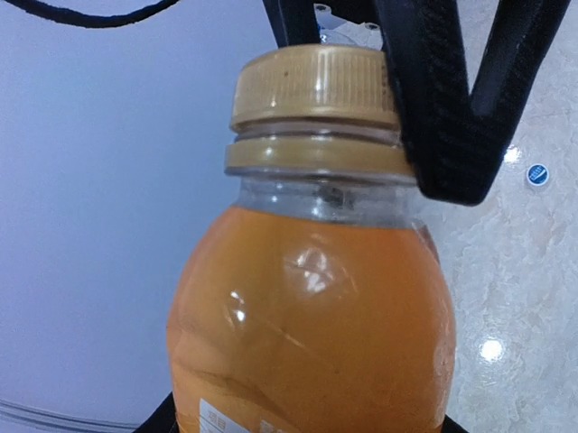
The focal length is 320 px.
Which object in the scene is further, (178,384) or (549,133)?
(549,133)

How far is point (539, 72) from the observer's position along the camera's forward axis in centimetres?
31.9

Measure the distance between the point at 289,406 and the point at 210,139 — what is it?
2.290ft

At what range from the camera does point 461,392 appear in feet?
0.937

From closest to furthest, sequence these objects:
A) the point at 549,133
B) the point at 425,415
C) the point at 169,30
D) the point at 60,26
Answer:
the point at 425,415, the point at 549,133, the point at 60,26, the point at 169,30

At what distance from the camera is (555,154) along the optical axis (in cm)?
28.4

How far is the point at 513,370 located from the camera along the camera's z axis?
0.252 metres

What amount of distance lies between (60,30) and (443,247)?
2.637ft

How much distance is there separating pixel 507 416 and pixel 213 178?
0.679 m

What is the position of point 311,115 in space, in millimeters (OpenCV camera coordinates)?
(4, -18, 54)

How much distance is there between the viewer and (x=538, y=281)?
26.5cm

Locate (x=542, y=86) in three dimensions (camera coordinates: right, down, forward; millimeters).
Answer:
(343, -178, 312)

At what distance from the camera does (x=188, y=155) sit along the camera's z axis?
2.161ft

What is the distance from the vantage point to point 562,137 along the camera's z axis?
11.01 inches

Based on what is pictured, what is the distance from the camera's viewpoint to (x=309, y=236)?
0.184ft

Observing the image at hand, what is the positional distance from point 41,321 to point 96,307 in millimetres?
122

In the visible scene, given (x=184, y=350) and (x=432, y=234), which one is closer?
(x=184, y=350)

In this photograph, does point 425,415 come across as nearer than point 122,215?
Yes

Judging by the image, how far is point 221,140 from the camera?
709mm

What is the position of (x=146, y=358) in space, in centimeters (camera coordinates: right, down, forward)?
(-30.5, 30.2, 58.7)

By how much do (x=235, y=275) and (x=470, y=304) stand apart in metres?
0.354

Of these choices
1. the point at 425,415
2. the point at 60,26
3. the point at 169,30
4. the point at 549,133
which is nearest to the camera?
the point at 425,415

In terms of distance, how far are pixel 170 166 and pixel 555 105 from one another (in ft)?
2.253
